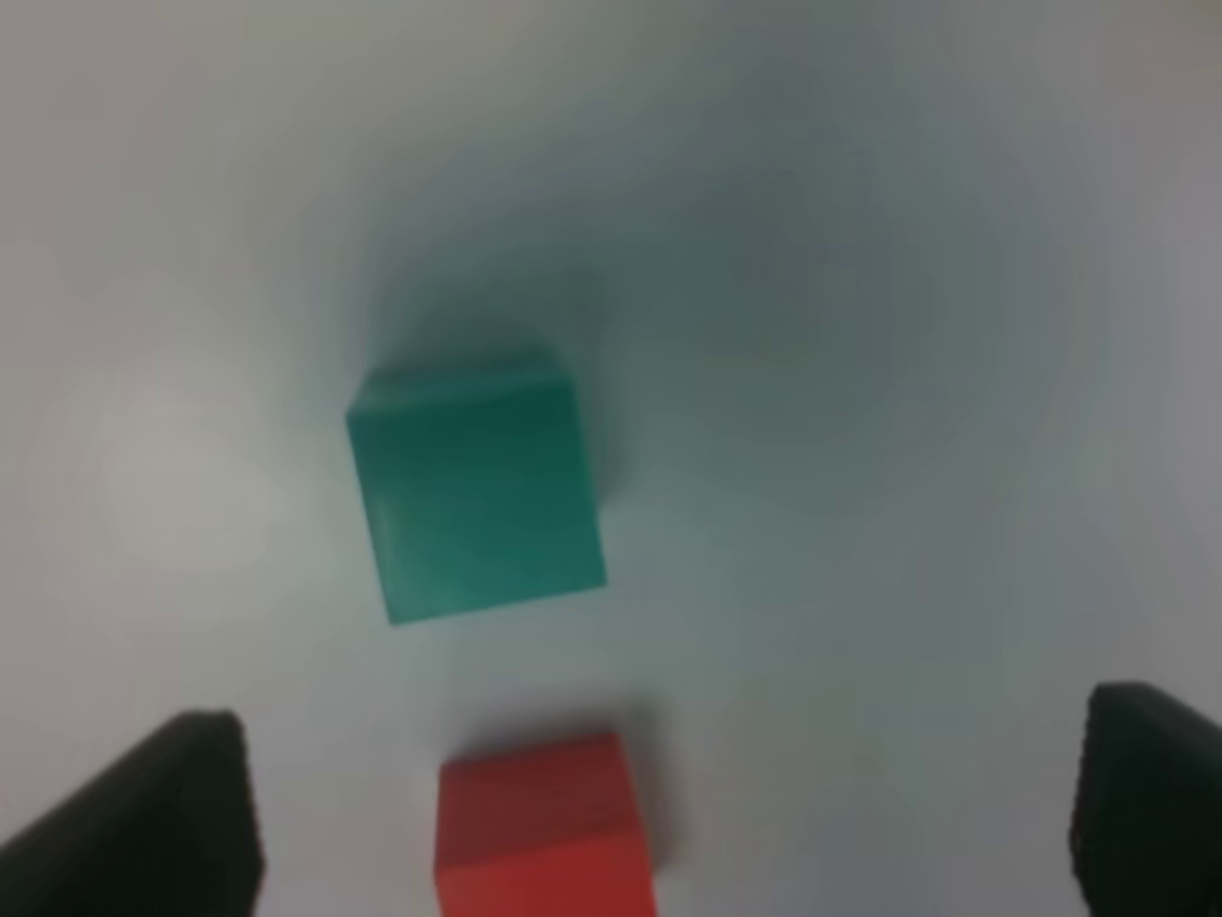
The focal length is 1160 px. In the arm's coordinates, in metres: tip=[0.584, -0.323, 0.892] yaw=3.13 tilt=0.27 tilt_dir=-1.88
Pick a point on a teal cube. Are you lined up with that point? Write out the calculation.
Teal cube: pixel (472, 472)
Where the gripper would land: (573, 558)
Offset right in the image: about -0.018 m
Offset up in the image: about 0.016 m
Image right, in the arm's axes = (cos(yaw), sin(yaw)) = (cos(3.13), sin(3.13)) = (-1.000, 0.012)
Image up, in the arm's axes = (-sin(yaw), cos(yaw)) = (-0.012, -1.000)
Move = offset right * image right + offset up * image up = -0.018 * (-1.000, 0.012) + 0.016 * (-0.012, -1.000) = (0.018, -0.016) m
Target = tip + move = (0.584, -0.323) + (0.018, -0.016) = (0.602, -0.339) m
Length of the move = sqrt(0.018^2 + (-0.016)^2) = 0.024 m
Lined up (within 0.02 m)? 0.024 >= 0.02, so no
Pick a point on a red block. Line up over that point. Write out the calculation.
Red block: pixel (541, 835)
Where the gripper would land: (573, 558)
Offset right in the image: about -0.005 m
Offset up in the image: about -0.058 m
Image right, in the arm's axes = (cos(yaw), sin(yaw)) = (cos(3.13), sin(3.13)) = (-1.000, 0.012)
Image up, in the arm's axes = (-sin(yaw), cos(yaw)) = (-0.012, -1.000)
Move = offset right * image right + offset up * image up = -0.005 * (-1.000, 0.012) + (-0.058) * (-0.012, -1.000) = (0.006, 0.058) m
Target = tip + move = (0.584, -0.323) + (0.006, 0.058) = (0.590, -0.265) m
Length of the move = sqrt(0.006^2 + 0.058^2) = 0.058 m
Already lined up (within 0.02 m)? 0.058 >= 0.02, so no
